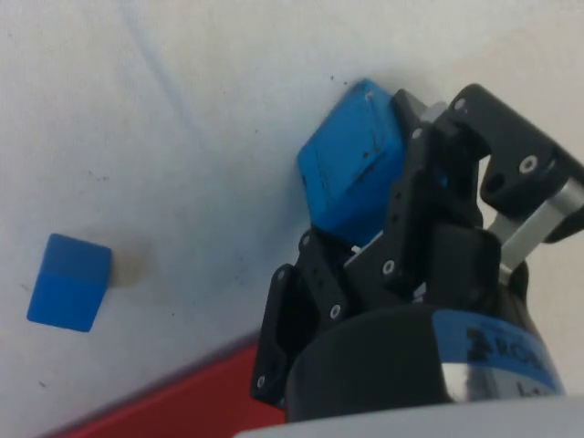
Looking at the spot at pixel <232, 67> and the spot at pixel <199, 348>, what sits nearer the lens is the spot at pixel <232, 67>.
Measured point to point, the spot at pixel <203, 425> and the small blue block near <70, 281> are 0.156m apart.
From where the picture was taken, the small blue block near <70, 281> is about 0.240m away.
